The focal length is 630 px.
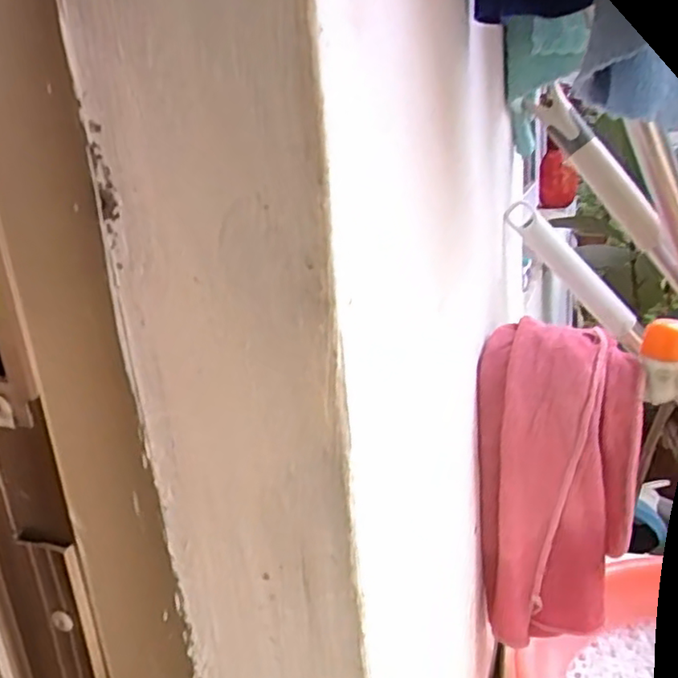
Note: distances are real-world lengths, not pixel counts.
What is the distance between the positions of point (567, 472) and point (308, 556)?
0.981 feet

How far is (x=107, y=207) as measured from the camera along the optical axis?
199 mm

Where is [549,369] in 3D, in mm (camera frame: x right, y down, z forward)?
(151, 22, 455)

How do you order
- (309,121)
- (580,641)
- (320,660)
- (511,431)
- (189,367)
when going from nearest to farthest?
(309,121) < (189,367) < (320,660) < (511,431) < (580,641)

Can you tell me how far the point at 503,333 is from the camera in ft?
1.622

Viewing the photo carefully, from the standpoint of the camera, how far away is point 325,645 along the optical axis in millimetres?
231

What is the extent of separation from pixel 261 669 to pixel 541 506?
0.291m

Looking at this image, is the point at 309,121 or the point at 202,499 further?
the point at 202,499

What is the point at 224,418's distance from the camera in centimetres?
21.0

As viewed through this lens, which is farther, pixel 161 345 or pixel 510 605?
pixel 510 605

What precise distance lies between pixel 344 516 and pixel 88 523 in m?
0.082

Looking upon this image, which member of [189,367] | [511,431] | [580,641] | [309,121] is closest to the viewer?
[309,121]

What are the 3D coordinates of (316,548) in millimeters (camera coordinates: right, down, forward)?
(-8, 72, 218)

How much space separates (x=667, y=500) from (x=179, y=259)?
1334mm

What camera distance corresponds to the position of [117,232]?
0.201 meters

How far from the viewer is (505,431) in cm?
47.1

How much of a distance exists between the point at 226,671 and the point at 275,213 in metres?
0.186

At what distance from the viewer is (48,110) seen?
0.193 meters

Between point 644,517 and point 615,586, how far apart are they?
2.108ft

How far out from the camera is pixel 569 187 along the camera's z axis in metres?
1.733

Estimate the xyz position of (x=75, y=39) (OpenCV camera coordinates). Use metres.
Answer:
(-0.077, -0.088, 0.185)

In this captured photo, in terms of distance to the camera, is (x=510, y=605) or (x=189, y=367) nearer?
(x=189, y=367)

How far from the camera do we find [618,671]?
618mm
